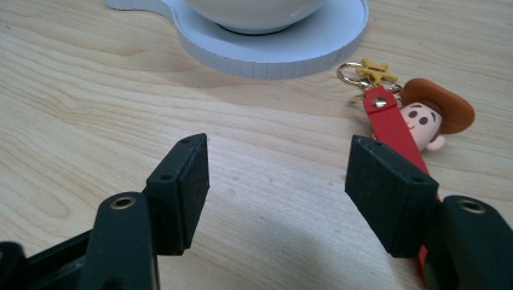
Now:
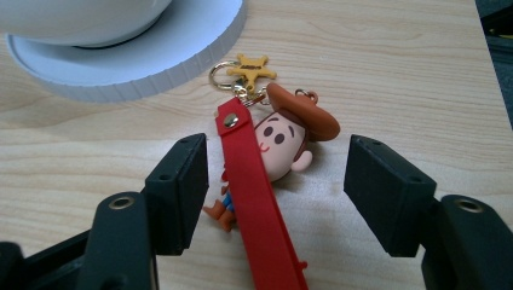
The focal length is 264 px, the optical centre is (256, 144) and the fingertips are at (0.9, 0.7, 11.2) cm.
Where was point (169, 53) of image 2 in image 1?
[311, 47]
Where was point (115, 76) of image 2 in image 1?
[264, 58]
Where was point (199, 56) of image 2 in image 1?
[335, 53]
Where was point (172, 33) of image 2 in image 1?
[310, 32]
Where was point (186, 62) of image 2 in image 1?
[326, 56]
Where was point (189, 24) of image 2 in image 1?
[324, 28]
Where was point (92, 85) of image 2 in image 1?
[249, 60]
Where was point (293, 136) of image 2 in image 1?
[434, 121]
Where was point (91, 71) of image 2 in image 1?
[244, 51]
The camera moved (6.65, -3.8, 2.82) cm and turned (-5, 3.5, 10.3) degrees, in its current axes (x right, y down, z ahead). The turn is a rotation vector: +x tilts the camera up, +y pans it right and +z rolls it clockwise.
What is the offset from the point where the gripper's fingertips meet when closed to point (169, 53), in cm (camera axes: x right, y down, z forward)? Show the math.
In image 1: (311, 47)
Lens distortion: small
Without the rotation = (311, 47) rotated by (5, -3.5, -10.3) degrees = (275, 14)
Disparity in x = 275 - 169 = 106 px
Pixels from centre = 275 - 256 = 19 px
Depth = (focal length × move right - pixels from centre × move ahead) / disparity = (264 × 6.65 - 19 × 2.82) / 106 = (1755.6 - 53.58) / 106 = 1702.02 / 106 = 16.1 cm
Right of the camera = (x - centre x) × depth / focal length = (169 - 256) × 16.1 / 264 = -5.3 cm
Down from the camera = (y - centre y) × depth / focal length = (53 - 144) × 16.1 / 264 = -5.5 cm
Offset = (right, down, depth) - fingertips = (-5.3, -5.5, 16.1) - (0.9, 0.7, 11.2) = (-6.2, -6.2, 4.9) cm
Between the fingers? no
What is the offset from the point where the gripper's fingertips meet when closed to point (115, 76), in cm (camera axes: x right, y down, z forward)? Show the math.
In image 1: (264, 58)
Lens distortion: small
Without the rotation = (264, 58) rotated by (5, -3.5, -10.3) degrees = (230, 33)
Disparity in x = 230 - 115 = 115 px
Pixels from centre = 230 - 256 = -26 px
Depth = (focal length × move right - pixels from centre × move ahead) / disparity = (264 × 6.65 - (-26) × 2.82) / 115 = (1755.6 - (-73.32)) / 115 = 1828.92 / 115 = 15.9 cm
Right of the camera = (x - centre x) × depth / focal length = (115 - 256) × 15.9 / 264 = -8.5 cm
Down from the camera = (y - centre y) × depth / focal length = (76 - 144) × 15.9 / 264 = -4.1 cm
Offset = (right, down, depth) - fingertips = (-8.5, -4.1, 15.9) - (0.9, 0.7, 11.2) = (-9.4, -4.8, 4.7) cm
Between the fingers? no
